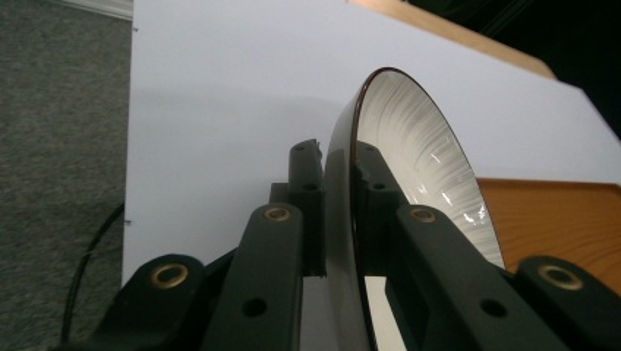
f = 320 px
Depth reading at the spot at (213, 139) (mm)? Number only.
181

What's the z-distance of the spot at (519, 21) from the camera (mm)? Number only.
1321

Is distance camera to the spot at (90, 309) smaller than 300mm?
No

